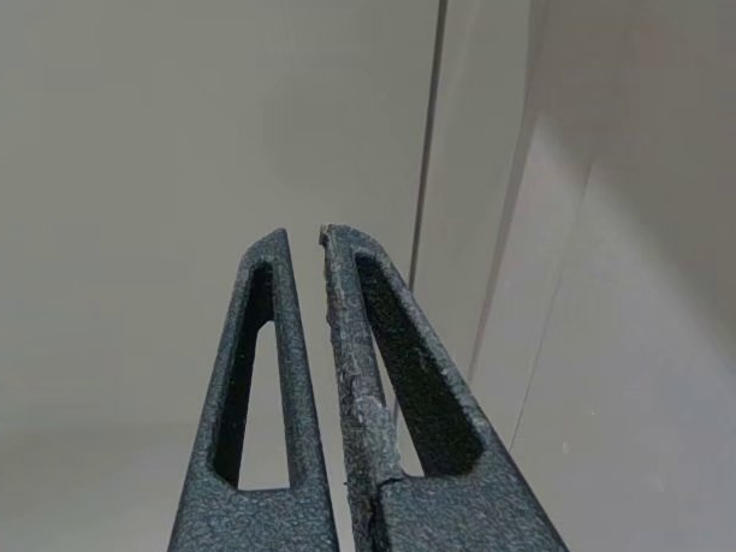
If you measured straight from the spot at [229, 156] to the spot at [162, 59] with a ruler, what would you get in meters? Digits only. 0.062
Straight-line distance, the spot at [207, 200] to the spot at [434, 47] in meters? Digits only. 0.136
Which is nearest the camera out of the spot at [120, 497] and the spot at [434, 47]? spot at [434, 47]
i need the depth for the spot at [269, 51]
I need it in meters. Digits only. 0.351
